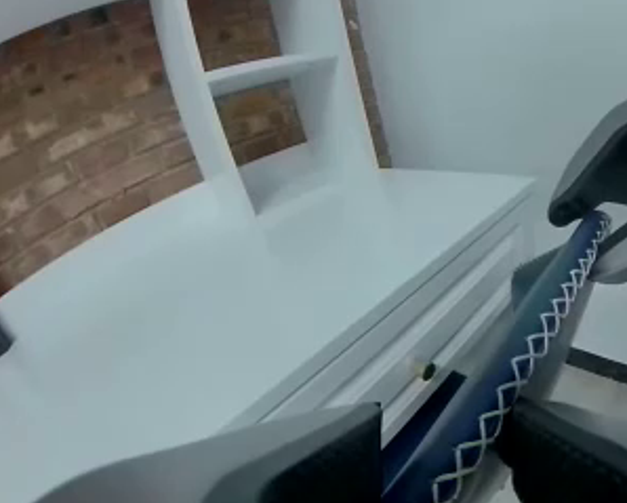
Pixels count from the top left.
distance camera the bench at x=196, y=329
I'd say 34.0 centimetres.
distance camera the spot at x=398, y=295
I'd say 27.6 centimetres.
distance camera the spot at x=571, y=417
I'd say 5.5 centimetres.
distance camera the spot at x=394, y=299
I'd say 27.4 centimetres.
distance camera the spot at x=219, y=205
I'd say 67.5 centimetres.
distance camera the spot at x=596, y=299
I'd say 60.6 centimetres.
